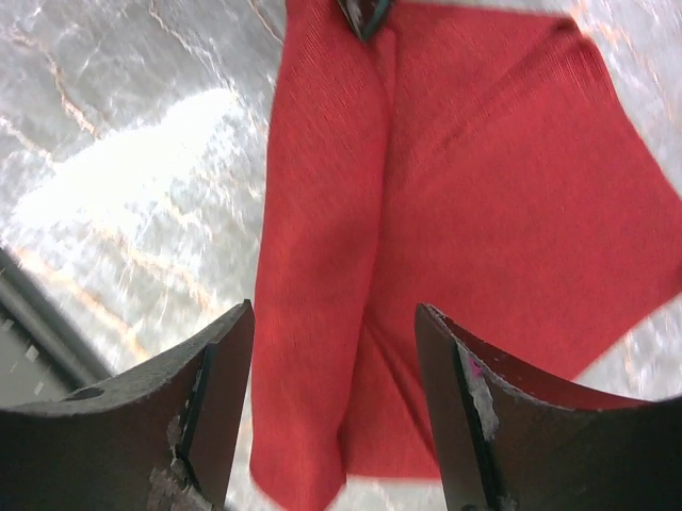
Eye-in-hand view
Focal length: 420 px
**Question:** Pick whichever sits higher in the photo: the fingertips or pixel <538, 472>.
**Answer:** The fingertips

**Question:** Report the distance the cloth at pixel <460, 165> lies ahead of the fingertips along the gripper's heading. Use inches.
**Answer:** About 3.7 in

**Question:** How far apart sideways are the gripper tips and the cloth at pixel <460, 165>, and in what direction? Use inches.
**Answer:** Right: 2.6 in

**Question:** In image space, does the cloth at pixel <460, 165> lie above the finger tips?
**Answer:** Yes

